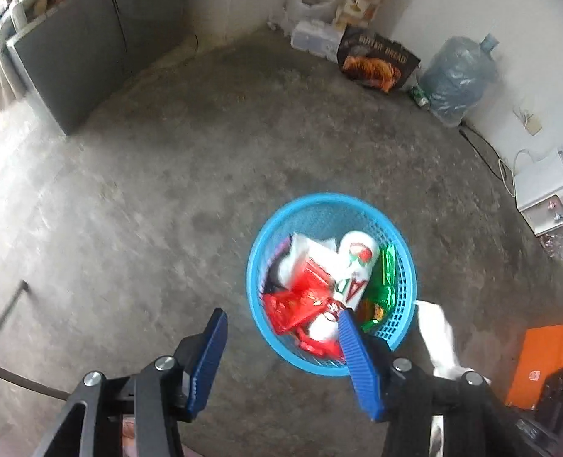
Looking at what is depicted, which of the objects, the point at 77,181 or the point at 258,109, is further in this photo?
the point at 258,109

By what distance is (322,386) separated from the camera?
0.44 meters

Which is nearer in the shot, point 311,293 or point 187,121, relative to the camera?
point 311,293

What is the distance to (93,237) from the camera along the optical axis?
0.44 meters

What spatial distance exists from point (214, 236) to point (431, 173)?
676 mm

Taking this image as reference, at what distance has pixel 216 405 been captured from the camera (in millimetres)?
390

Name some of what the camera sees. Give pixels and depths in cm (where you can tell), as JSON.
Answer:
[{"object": "bread box", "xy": [377, 60], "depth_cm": 66.1}, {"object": "red wrapper", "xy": [300, 302], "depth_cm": 34.3}, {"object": "white dispenser", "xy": [545, 190]}, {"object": "orange box", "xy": [554, 360]}, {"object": "white bottle", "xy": [352, 265], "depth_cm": 33.9}, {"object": "blue plastic basket", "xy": [404, 282], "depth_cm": 34.6}]

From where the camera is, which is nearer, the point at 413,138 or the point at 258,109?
the point at 258,109

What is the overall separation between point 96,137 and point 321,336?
702mm

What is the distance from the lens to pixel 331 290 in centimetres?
33.0

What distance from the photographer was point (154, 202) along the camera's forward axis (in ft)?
1.63

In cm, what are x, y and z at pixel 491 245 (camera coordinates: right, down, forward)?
(75.9, 3.7, 69.1)

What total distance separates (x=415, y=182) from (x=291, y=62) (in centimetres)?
56.6

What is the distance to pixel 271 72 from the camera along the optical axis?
2.319 feet

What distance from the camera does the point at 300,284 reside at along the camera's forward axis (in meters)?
0.35

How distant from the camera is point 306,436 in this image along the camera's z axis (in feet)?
1.31

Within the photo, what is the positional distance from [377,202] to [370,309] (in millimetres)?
324

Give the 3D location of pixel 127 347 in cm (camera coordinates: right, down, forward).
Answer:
(-30.0, 22.2, 39.0)
